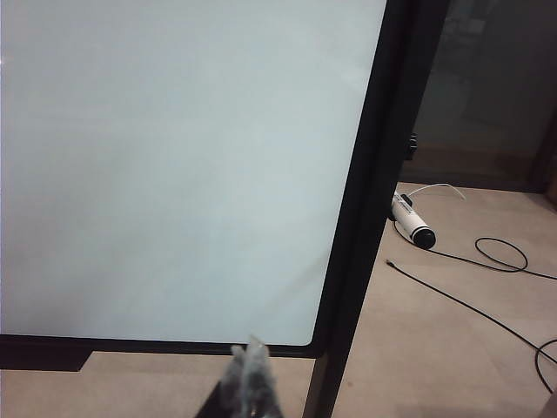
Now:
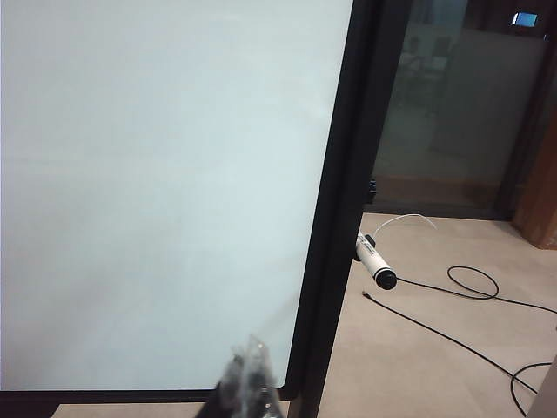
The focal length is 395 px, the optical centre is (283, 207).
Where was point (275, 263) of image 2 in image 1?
[306, 220]
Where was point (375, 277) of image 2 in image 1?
[412, 236]
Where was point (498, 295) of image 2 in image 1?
[526, 268]
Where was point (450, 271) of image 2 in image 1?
[478, 242]
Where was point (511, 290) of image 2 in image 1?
[540, 263]
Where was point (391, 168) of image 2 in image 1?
[421, 136]
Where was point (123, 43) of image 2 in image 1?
out of view
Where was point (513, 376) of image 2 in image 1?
[539, 349]
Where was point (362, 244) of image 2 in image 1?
[398, 202]
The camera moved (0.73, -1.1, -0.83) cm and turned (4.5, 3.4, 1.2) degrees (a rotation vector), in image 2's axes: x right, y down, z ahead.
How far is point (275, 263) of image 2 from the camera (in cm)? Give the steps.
Same point in image 1: (306, 220)
Lens distortion: small
Without the rotation = (306, 220) rotated by (-4.5, -3.4, -1.2) degrees = (283, 251)
Disparity in y = 251 − 263 = -12 px
Pixels from centre = 251 − 207 = 44 px
Depth = (focal length × move down − pixels from centre × move ahead) ÷ disparity = (395 × (-1.1) − 44 × (-0.83)) ÷ (-12) = (-434.5 − (-36.52)) ÷ (-12) = -397.98 ÷ (-12) = 33.2 cm
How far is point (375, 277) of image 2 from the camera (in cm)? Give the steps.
Same point in image 1: (412, 236)
Lens distortion: small
Without the rotation = (412, 236) rotated by (-4.5, -3.4, -1.2) degrees = (388, 264)
Disparity in x = 388 − 375 = 13 px
Pixels from centre = 388 − 283 = 105 px
Depth = (focal length × move right − pixels from centre × move ahead) ÷ disparity = (395 × 0.73 − 105 × (-0.83)) ÷ 13 = (288.35 − (-87.15)) ÷ 13 = 375.5 ÷ 13 = 28.9 cm
